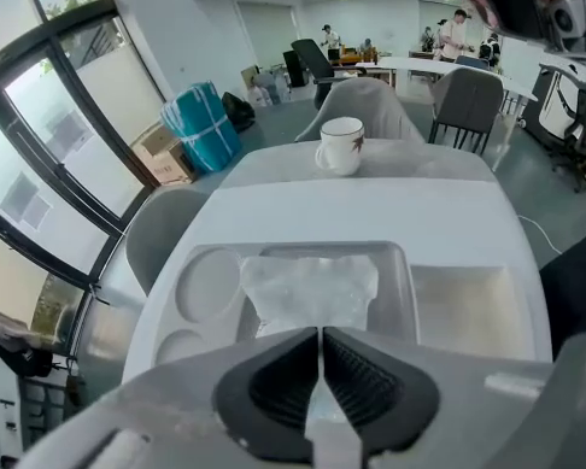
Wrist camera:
Distance of the point at (236, 152) relative to the point at (474, 227) (millimetres)? -> The distance is about 2225 mm.
How far apart, point to point, are the white table at (382, 205) and the point at (151, 302) (millimetres)? -> roughly 454 mm
Checking: how far is the point at (300, 106) from my camera right now (millimetres)? -> The camera is 2610 mm from the point at (300, 106).
Find which of the point at (241, 94) and the plain shallow box at (472, 308) lies farther from the camera. -> Farther: the point at (241, 94)
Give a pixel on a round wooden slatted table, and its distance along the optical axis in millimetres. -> I don't see a round wooden slatted table.
Estimate the distance that separates the point at (403, 89) and the white mug at (341, 146). [millimetres] -> It comes to 3839 mm.
